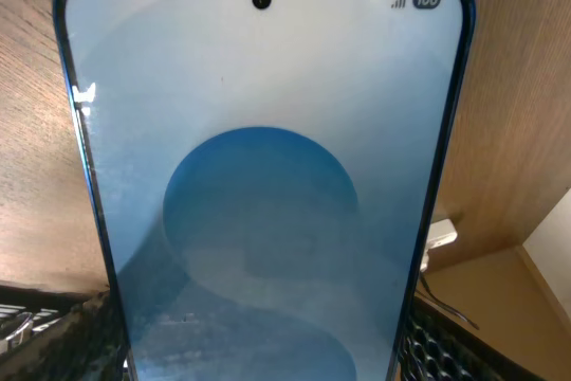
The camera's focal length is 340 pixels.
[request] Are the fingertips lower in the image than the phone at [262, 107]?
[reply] Yes.
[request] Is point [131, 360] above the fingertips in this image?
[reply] No.
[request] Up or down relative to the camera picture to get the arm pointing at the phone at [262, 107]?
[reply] Up.
